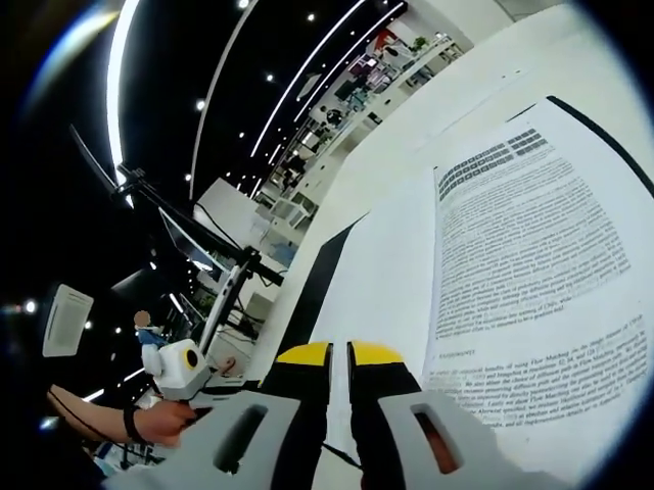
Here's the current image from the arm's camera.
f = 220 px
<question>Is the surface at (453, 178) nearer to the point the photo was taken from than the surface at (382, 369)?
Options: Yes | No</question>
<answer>No</answer>
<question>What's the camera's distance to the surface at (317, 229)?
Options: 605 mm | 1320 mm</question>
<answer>605 mm</answer>
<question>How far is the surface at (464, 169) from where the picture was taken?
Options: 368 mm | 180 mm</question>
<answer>180 mm</answer>
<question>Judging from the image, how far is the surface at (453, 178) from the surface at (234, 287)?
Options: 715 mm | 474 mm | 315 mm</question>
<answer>474 mm</answer>
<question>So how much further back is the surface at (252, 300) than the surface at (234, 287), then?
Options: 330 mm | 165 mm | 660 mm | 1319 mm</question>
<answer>1319 mm</answer>
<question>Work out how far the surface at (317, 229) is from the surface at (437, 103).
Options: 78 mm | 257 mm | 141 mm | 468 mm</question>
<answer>468 mm</answer>
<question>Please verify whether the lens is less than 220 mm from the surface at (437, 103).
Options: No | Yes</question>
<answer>No</answer>
